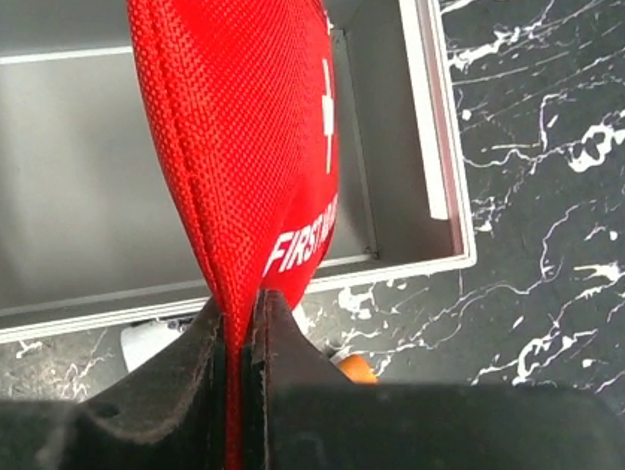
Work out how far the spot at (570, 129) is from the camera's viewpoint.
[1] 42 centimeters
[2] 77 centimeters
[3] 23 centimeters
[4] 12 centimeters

1

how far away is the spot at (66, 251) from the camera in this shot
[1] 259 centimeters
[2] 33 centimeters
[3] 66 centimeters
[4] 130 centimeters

2

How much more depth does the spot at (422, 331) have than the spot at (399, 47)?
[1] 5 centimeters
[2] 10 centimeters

2

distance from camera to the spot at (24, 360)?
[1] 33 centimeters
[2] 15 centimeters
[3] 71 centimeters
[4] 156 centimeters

1

